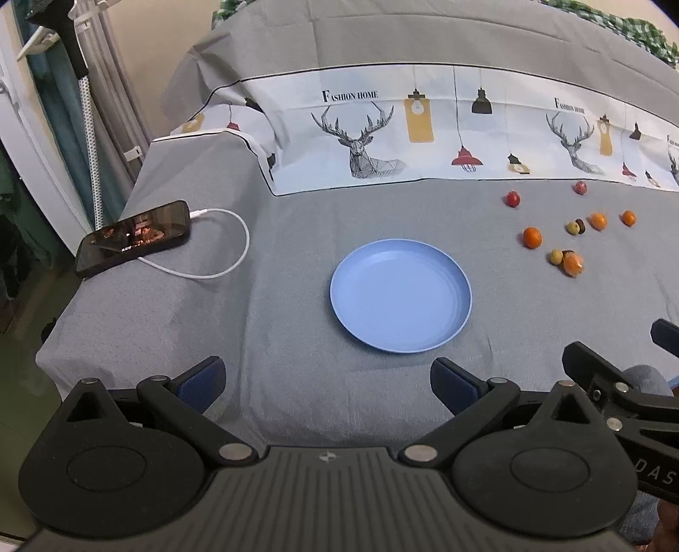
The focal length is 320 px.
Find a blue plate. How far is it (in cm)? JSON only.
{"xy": [399, 296], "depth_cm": 43.7}
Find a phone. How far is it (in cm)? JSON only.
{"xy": [159, 229], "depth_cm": 32.9}
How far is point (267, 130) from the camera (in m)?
0.608
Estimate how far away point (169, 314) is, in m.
0.286
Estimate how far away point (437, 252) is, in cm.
45.8
